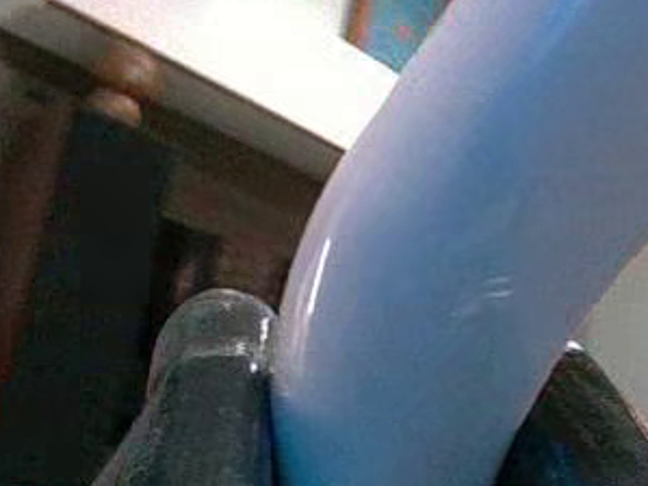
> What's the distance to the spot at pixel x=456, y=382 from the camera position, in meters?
0.065 m
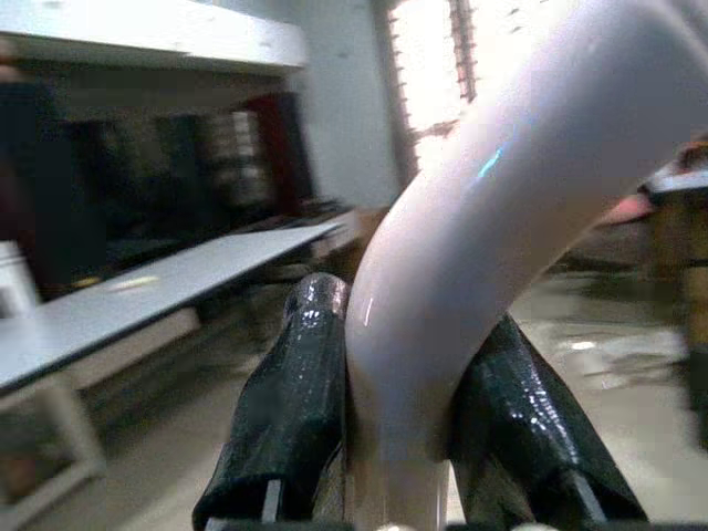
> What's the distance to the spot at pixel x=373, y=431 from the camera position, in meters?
0.071 m
